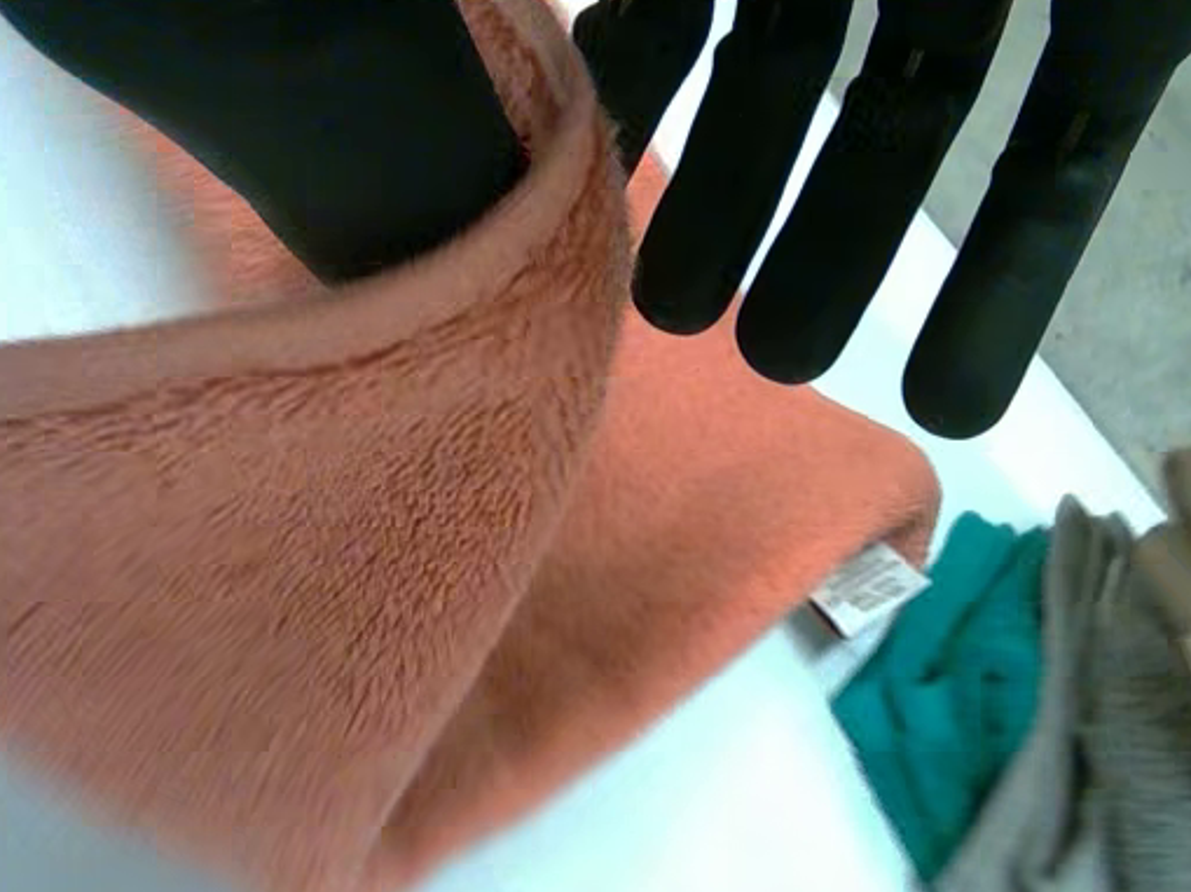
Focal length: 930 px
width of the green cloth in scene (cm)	5.6
